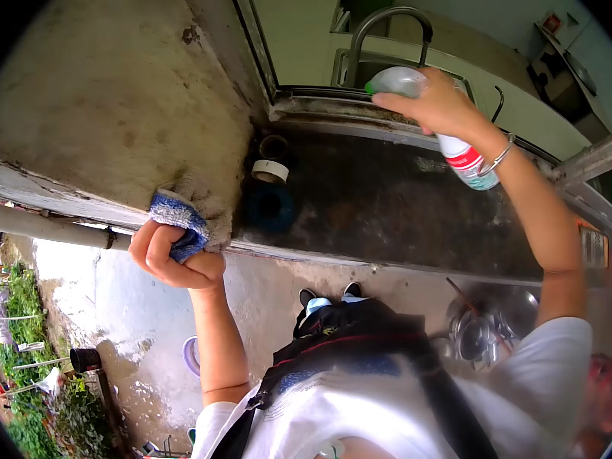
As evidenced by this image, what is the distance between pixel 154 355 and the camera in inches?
62.69

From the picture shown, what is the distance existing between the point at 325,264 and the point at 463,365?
1.23 metres

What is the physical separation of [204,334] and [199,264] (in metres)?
0.14

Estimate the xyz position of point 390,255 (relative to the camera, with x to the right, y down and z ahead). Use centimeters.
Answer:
(12.3, 3.7, 32.6)

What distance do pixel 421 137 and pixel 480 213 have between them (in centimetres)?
16.1

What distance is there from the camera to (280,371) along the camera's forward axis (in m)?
0.27

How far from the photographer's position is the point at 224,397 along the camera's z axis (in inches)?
10.68

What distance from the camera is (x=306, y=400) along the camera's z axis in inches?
7.12

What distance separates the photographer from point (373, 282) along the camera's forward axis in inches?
53.67

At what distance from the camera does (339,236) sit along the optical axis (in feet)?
1.11

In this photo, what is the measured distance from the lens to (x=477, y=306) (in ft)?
3.37

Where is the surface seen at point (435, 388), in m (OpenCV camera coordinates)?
(0.123, 0.151, 0.163)

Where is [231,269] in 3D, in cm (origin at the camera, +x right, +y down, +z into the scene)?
(-53.7, 28.3, 161.7)

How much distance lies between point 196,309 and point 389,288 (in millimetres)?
1318

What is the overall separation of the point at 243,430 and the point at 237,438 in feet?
0.04

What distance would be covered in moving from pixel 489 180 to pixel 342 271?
123.0 cm

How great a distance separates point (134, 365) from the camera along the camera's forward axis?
1574mm

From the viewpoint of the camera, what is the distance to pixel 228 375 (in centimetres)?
27.9
